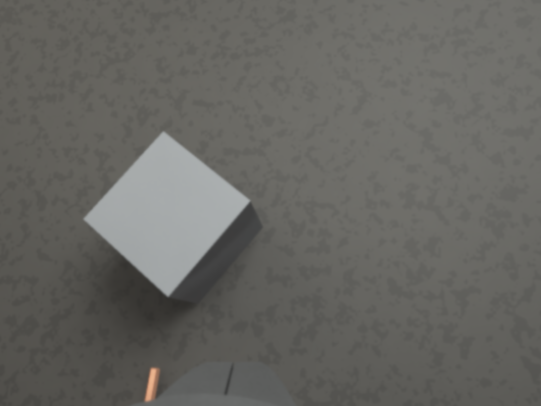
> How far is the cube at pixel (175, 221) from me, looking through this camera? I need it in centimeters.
15.8 cm
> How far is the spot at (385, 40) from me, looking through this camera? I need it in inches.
8.5 in
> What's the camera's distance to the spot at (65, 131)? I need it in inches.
8.6 in
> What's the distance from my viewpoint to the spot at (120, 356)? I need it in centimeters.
18.9 cm
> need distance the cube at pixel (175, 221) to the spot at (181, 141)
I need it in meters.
0.064 m
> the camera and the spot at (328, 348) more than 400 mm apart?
No
